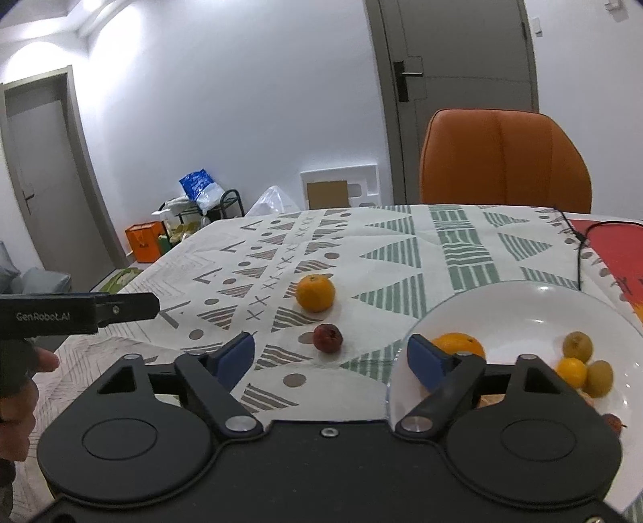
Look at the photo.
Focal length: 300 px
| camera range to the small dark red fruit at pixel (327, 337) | 23.7 cm |
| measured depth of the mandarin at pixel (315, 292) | 28.2 cm |
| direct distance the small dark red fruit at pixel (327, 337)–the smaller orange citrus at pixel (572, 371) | 19.1 cm |
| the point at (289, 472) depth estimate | 4.3 cm |
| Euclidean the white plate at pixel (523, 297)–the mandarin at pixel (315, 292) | 18.7 cm |
